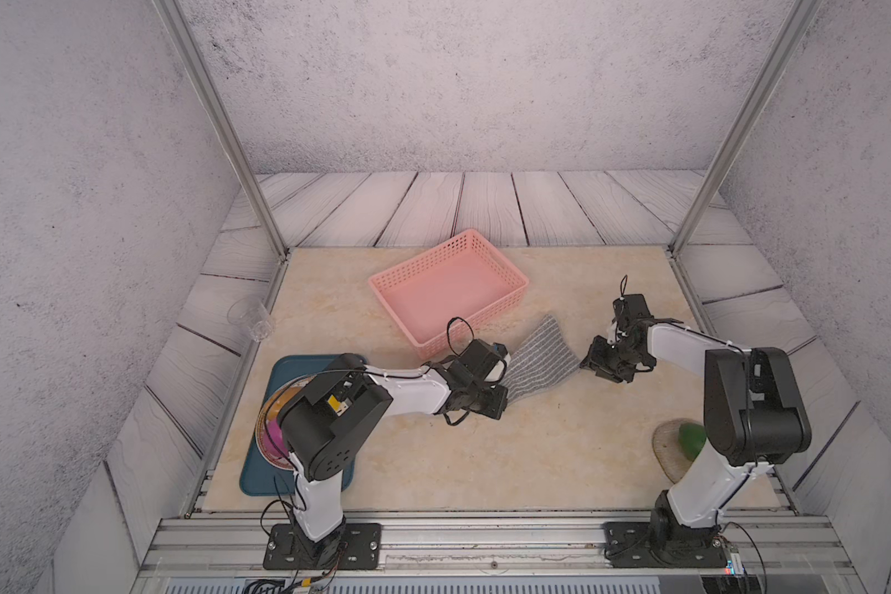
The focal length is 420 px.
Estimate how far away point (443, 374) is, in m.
0.70
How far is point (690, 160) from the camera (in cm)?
105.5
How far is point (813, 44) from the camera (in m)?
0.79
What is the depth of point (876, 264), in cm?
67.6
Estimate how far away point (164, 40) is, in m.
0.79
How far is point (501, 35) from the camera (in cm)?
84.4
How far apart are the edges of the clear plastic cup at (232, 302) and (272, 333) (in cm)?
11.9
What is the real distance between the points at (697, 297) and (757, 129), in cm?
45.4
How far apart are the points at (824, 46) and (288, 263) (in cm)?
130.4
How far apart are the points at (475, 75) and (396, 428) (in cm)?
77.4
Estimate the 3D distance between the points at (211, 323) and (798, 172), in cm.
127.7
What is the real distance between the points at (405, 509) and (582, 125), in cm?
91.5
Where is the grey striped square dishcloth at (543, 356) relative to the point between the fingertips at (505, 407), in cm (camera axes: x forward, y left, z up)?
1.6, -8.7, 11.0
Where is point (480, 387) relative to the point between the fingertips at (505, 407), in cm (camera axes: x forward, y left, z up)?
-10.9, 6.0, 7.3
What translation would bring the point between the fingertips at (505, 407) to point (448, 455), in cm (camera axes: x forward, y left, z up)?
-5.9, 12.2, -7.9
